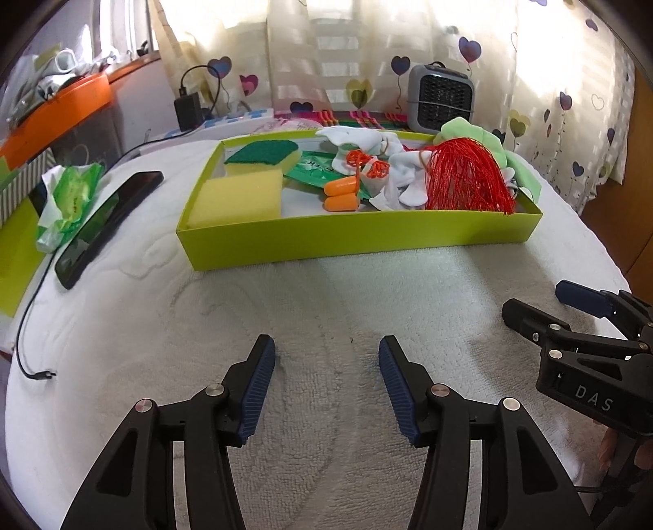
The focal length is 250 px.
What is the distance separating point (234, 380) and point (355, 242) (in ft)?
0.34

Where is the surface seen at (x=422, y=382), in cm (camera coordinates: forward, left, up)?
(7.9, -3.4, -3.7)

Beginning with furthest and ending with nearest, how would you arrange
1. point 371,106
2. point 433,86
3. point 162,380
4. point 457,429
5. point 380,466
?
1. point 371,106
2. point 433,86
3. point 162,380
4. point 380,466
5. point 457,429

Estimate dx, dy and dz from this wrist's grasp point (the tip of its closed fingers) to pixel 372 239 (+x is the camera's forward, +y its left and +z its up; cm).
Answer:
(1.8, -2.8, 5.7)

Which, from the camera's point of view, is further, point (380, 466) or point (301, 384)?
point (301, 384)

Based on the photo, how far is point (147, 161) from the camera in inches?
10.81

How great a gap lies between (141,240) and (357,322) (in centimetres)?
19.0

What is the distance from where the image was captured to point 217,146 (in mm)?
202

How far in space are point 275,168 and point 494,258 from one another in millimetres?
186

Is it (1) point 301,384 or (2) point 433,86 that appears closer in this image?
(1) point 301,384

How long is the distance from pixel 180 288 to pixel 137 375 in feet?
0.21

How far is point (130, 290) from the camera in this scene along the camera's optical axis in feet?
0.47

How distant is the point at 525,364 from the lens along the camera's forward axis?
110 mm

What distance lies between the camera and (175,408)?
6.6 cm

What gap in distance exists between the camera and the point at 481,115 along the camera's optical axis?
0.41 m

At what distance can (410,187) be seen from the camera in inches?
7.26

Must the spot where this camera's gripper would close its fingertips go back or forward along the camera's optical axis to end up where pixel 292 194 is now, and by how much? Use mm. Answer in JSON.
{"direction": "forward", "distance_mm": 67}

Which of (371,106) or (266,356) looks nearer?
(266,356)

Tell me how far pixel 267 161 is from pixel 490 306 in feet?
0.64

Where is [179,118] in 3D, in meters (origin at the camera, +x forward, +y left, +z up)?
(0.315, 0.252, 0.275)

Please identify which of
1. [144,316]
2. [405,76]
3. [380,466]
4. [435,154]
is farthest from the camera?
[405,76]

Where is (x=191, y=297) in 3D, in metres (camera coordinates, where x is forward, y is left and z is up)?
(0.140, 0.083, -0.013)

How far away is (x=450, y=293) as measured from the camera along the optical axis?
0.14m

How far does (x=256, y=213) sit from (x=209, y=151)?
22.4 cm

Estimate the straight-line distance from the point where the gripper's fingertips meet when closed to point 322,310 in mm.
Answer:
18

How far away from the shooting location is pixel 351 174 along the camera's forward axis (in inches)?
7.23

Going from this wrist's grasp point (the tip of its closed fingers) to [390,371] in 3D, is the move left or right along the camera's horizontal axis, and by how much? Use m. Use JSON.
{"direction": "right", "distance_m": 0.026}
